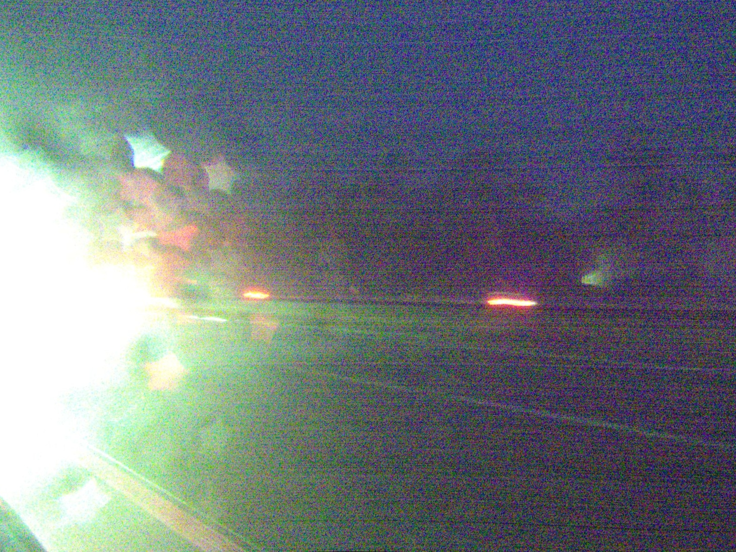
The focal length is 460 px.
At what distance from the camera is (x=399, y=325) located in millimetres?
12201

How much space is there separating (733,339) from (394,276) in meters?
52.8

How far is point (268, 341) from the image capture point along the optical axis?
1147cm

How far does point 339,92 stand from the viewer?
1.20 meters

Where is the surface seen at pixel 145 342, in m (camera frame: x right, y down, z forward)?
(-5.73, 1.65, 11.65)

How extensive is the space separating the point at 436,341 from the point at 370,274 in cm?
5207

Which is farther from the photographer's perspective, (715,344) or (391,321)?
(391,321)

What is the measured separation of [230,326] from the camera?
15.8m

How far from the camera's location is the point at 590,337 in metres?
9.27

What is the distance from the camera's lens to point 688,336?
832 centimetres

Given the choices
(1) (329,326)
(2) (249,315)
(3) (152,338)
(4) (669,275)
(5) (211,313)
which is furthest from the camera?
(4) (669,275)

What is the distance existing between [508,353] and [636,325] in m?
2.40

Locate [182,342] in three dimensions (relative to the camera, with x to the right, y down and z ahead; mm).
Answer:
(-4707, 1643, 11523)

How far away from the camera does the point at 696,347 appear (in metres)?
8.18

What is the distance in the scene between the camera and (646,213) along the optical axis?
4592 centimetres

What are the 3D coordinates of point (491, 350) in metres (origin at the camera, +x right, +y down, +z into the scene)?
(2.59, 1.52, 9.73)

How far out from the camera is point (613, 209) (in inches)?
1758

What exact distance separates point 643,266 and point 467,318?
4241cm

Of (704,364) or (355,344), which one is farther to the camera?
(355,344)

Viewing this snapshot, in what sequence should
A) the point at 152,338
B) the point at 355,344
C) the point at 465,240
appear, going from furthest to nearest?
the point at 465,240
the point at 152,338
the point at 355,344

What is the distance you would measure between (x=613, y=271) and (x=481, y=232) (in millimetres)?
14816

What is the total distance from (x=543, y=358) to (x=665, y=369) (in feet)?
6.71

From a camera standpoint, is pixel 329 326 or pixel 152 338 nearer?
pixel 152 338
